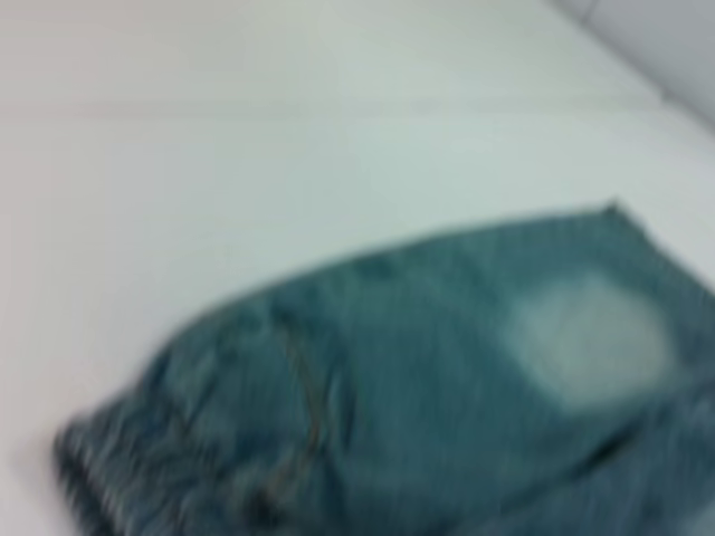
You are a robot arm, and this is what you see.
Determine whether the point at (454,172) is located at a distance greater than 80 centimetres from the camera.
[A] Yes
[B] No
[B]
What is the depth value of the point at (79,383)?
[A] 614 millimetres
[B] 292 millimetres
[B]
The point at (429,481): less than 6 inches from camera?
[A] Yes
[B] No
[B]
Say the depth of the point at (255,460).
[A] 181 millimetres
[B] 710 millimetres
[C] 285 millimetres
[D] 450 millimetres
[C]
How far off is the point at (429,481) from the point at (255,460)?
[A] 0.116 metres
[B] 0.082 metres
[B]
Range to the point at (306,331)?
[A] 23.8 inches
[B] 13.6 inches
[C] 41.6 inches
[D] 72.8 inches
[B]
